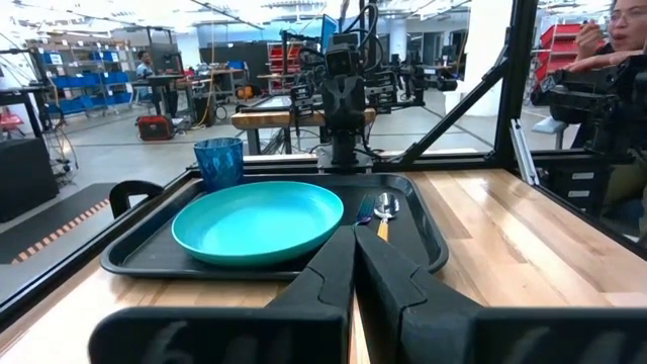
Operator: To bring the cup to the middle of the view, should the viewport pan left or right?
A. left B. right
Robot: A
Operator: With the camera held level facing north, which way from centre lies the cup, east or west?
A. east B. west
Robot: B
